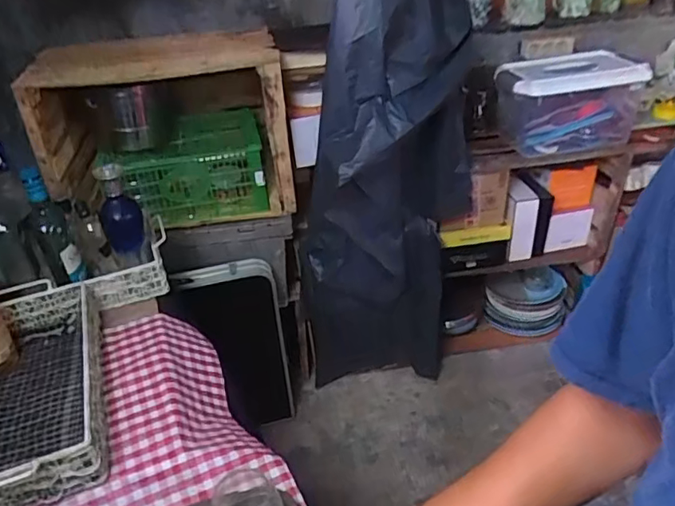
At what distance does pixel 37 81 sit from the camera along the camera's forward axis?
111.7 centimetres

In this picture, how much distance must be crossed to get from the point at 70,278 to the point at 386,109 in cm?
74.6

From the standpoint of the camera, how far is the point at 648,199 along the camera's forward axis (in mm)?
314

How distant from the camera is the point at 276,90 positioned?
1.199 m

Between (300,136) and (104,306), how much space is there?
60.4 centimetres

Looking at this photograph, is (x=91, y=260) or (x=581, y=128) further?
(x=581, y=128)

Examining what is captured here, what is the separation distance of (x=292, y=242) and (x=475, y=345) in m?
0.809

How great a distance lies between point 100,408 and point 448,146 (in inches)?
39.56

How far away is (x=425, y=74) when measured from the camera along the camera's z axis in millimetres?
1238

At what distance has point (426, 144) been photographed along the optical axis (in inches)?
52.21

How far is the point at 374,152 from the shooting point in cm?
122.9

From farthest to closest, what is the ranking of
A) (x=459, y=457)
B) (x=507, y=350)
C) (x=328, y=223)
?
1. (x=507, y=350)
2. (x=459, y=457)
3. (x=328, y=223)

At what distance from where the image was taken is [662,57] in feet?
5.488

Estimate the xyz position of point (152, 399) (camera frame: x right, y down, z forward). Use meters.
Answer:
(-0.291, 0.230, 0.845)

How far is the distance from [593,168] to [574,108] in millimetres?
219

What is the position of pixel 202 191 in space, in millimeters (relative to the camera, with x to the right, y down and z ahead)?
(-346, -158, 1373)

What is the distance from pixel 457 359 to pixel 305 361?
518 mm

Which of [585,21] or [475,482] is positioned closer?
[475,482]

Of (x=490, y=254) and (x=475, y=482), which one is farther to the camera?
(x=490, y=254)

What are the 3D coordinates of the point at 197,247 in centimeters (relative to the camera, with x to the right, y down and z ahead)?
(-35.8, -1.3, 137.1)

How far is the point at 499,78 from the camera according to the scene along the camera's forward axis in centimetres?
155.1

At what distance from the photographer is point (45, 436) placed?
0.801m

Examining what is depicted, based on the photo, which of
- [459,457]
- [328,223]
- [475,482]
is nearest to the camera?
[475,482]
